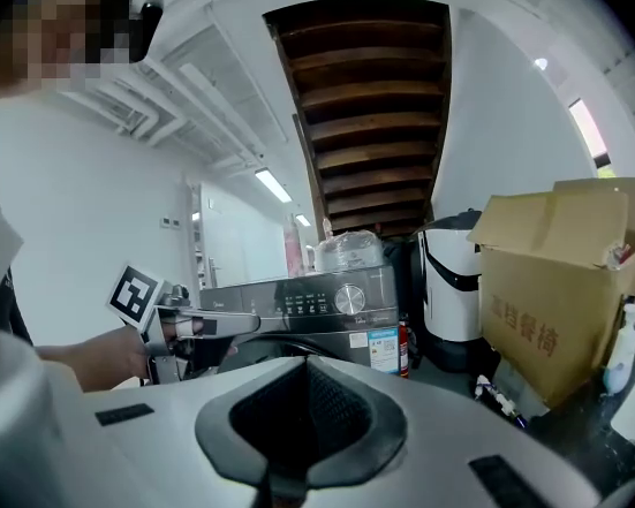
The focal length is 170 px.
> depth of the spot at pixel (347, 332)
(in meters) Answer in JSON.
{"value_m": 0.36}
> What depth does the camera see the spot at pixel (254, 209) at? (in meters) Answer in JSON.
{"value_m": 2.93}
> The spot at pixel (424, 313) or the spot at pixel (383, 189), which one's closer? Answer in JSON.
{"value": "spot at pixel (424, 313)"}
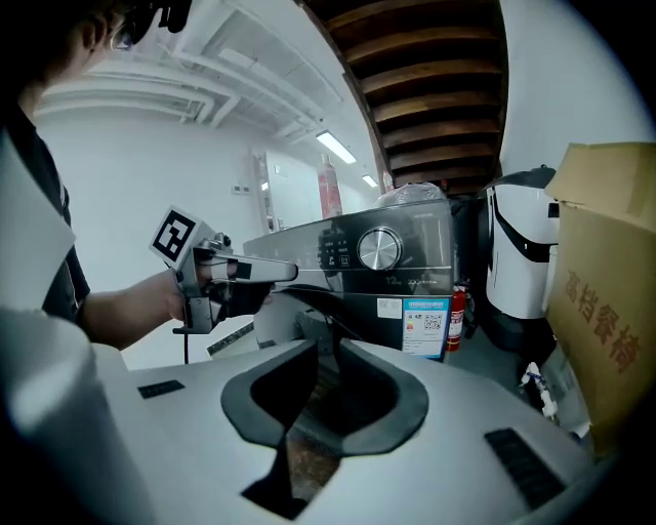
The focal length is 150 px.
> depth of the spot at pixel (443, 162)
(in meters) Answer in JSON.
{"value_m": 1.26}
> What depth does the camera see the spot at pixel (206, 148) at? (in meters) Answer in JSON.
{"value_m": 1.05}
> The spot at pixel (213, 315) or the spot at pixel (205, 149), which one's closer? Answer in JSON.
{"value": "spot at pixel (213, 315)"}
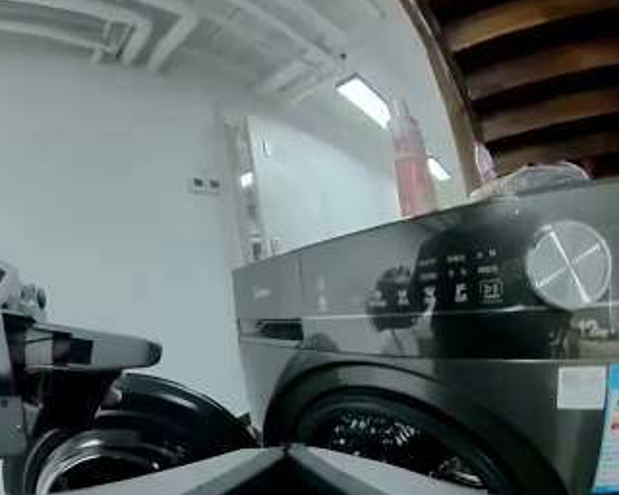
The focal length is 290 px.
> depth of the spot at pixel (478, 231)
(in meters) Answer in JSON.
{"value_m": 0.23}
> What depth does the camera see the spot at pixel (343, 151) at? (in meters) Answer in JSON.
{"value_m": 3.01}
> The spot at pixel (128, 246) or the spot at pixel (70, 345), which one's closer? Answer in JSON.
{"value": "spot at pixel (70, 345)"}
